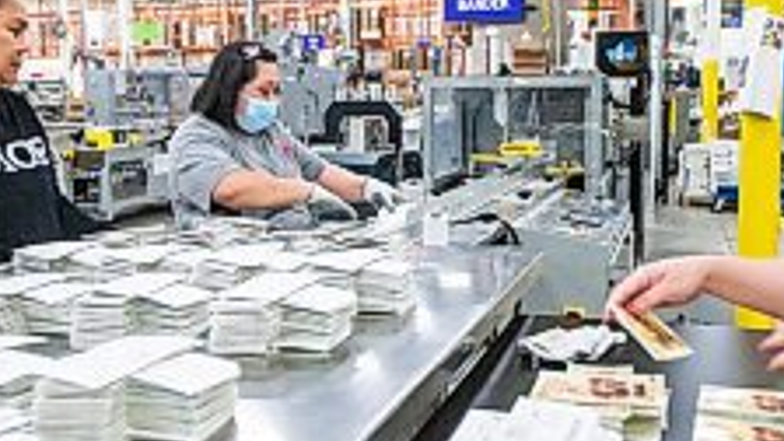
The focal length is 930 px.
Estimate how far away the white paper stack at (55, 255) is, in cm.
191.7
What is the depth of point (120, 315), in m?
1.49
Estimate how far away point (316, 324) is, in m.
1.49
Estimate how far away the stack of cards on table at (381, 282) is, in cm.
171.5
